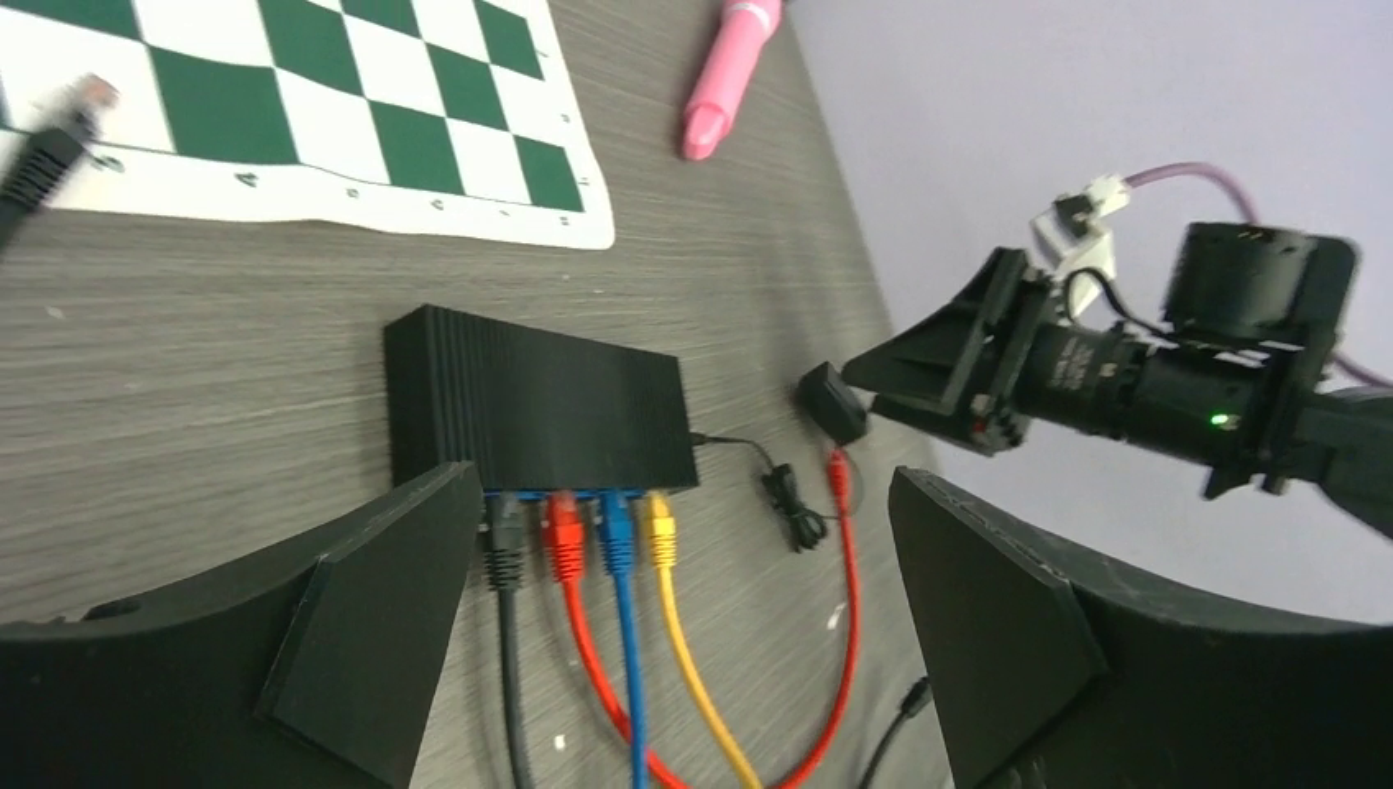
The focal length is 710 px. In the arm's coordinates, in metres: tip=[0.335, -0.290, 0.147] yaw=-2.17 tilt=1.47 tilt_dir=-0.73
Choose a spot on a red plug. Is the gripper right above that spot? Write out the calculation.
Red plug: at (564, 535)
Going straight down, the gripper lands at: (350, 592)
Offset right in the picture ≈ 0.070 m
Offset up in the picture ≈ 0.033 m
Picture right, in the arm's axes = (cos(yaw), sin(yaw)) = (cos(-2.17), sin(-2.17)) = (-0.564, -0.826)
Picture up, in the arm's axes = (-sin(yaw), cos(yaw)) = (0.826, -0.564)
Move = offset right × picture right + offset up × picture up = 0.070 × (-0.564, -0.826) + 0.033 × (0.826, -0.564) = (-0.012, -0.076) m
Target = tip + move = (0.335, -0.290) + (-0.012, -0.076) = (0.323, -0.366) m
Distance to move = √((-0.012)² + (-0.076)²) = 0.077 m
Lined up (within 0.02 m)? 0.077 ≥ 0.02, so no
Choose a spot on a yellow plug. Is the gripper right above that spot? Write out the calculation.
Yellow plug: at (659, 513)
Going straight down, the gripper lands at: (350, 592)
Offset right in the picture ≈ 0.122 m
Offset up in the picture ≈ 0.058 m
Picture right, in the arm's axes = (cos(yaw), sin(yaw)) = (cos(-2.17), sin(-2.17)) = (-0.564, -0.826)
Picture up, in the arm's axes = (-sin(yaw), cos(yaw)) = (0.826, -0.564)
Move = offset right × picture right + offset up × picture up = 0.122 × (-0.564, -0.826) + 0.058 × (0.826, -0.564) = (-0.021, -0.133) m
Target = tip + move = (0.335, -0.290) + (-0.021, -0.133) = (0.314, -0.423) m
Distance to move = √((-0.021)² + (-0.133)²) = 0.135 m
Lined up (within 0.02 m)? 0.135 ≥ 0.02, so no
